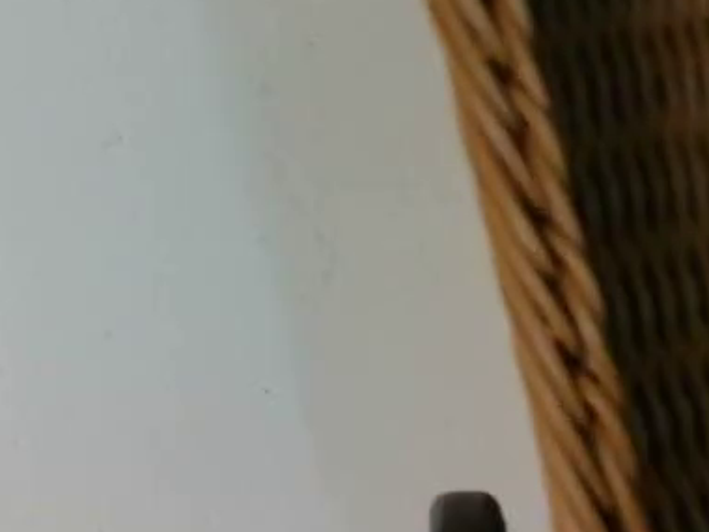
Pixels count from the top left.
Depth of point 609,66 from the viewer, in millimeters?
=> 241 millimeters
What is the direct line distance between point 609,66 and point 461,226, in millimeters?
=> 46 millimeters
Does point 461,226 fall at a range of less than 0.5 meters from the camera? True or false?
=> True
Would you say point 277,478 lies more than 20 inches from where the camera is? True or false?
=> False
